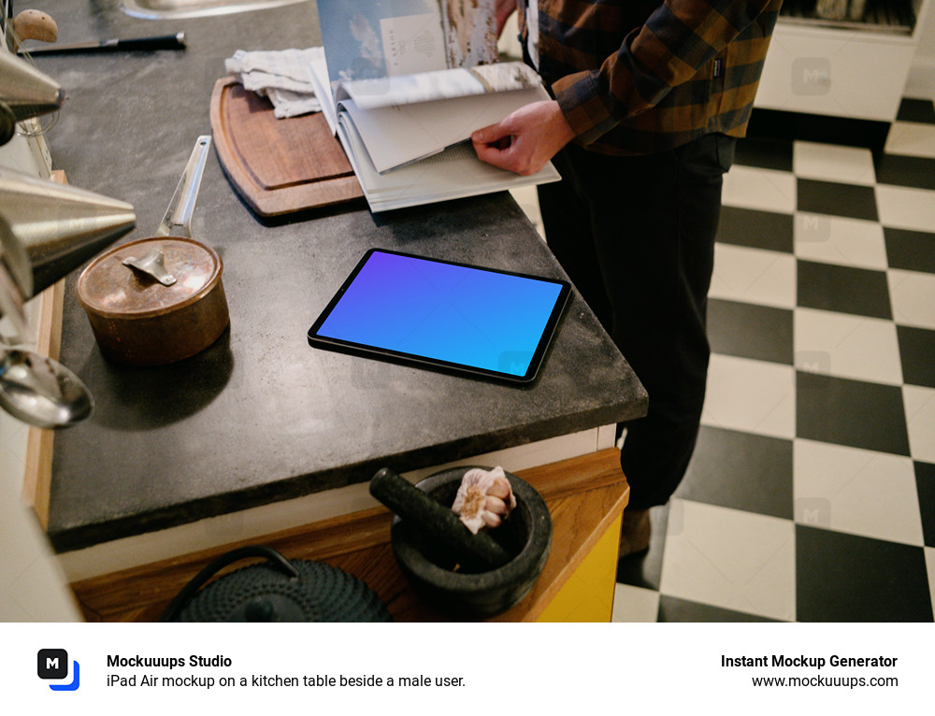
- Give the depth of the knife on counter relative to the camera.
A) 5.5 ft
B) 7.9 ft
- A) 5.5 ft
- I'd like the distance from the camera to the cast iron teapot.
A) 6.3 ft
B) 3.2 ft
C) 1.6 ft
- B) 3.2 ft
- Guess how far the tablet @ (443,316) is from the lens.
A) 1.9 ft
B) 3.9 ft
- B) 3.9 ft
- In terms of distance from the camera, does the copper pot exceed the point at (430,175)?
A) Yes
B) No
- B) No
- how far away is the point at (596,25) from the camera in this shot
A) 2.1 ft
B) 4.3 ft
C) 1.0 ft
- B) 4.3 ft
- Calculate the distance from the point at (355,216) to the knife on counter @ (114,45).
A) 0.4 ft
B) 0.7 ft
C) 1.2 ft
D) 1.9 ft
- D) 1.9 ft
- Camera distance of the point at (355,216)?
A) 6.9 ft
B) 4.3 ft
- B) 4.3 ft
